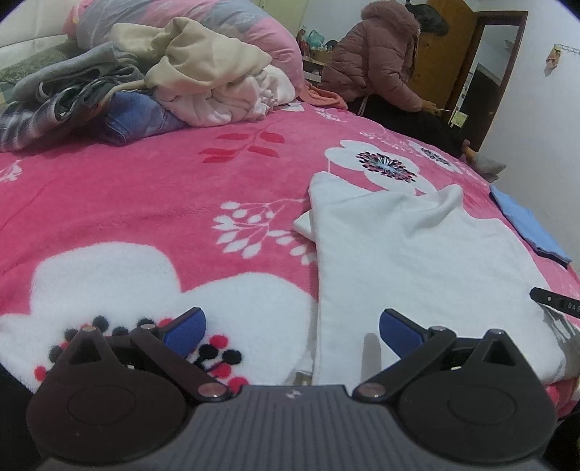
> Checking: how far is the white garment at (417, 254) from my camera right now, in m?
0.237 m
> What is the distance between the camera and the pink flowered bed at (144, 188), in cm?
23.1 cm
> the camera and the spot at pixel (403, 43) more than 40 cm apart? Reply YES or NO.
YES
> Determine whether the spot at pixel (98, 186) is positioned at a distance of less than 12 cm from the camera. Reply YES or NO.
NO
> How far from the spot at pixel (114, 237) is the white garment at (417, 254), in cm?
26.0 cm
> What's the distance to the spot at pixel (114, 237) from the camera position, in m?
0.171 m
